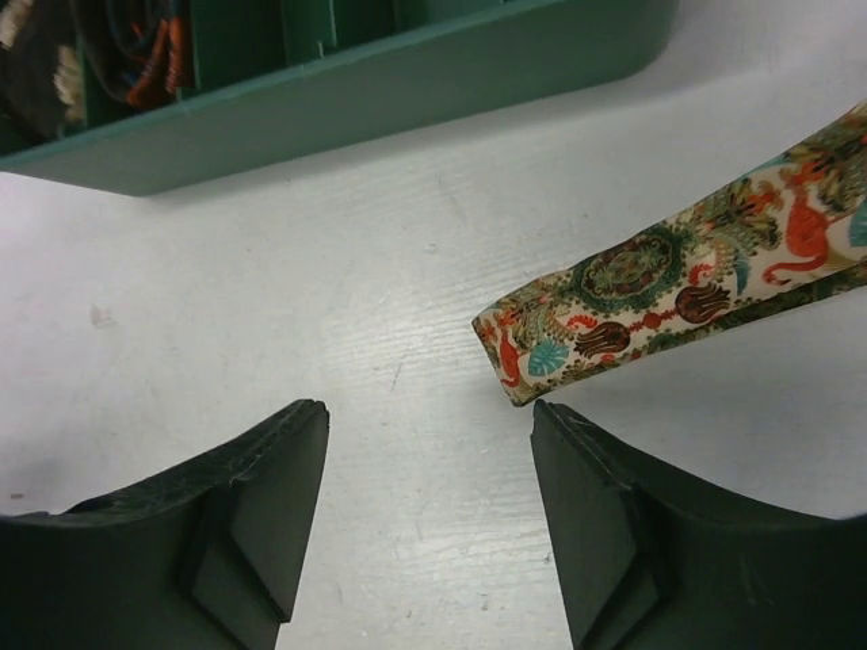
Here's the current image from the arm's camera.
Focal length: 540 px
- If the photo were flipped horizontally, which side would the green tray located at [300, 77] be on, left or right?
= right
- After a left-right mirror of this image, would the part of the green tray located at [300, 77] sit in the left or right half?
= right
